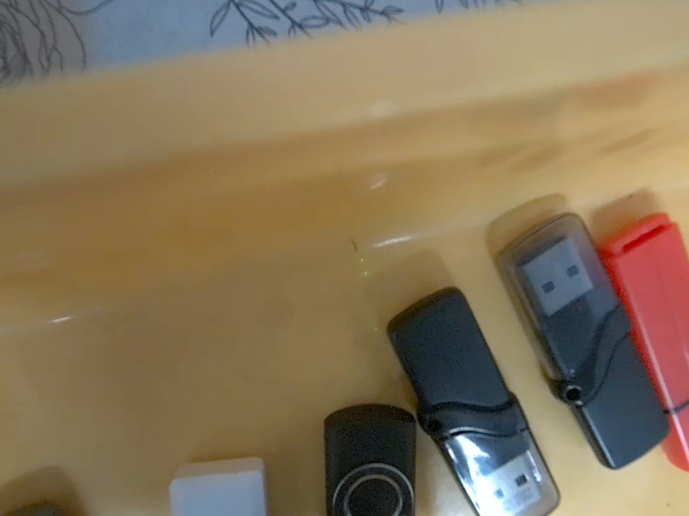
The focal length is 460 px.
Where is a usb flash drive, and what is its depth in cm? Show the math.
Position in the image: (551, 267)
Opposite edges: (536, 229), (637, 457)
Span in pixels = sqrt((637 - 536)^2 + (457 - 229)^2) = 249 px
Physical span: about 5.4 cm
Depth = focal length * physical span / span in pixels = 460 * 5.4 / 249 = 10.0 cm
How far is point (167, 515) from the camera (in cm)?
9.4
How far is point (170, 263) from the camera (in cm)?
8.6
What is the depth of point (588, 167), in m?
0.095
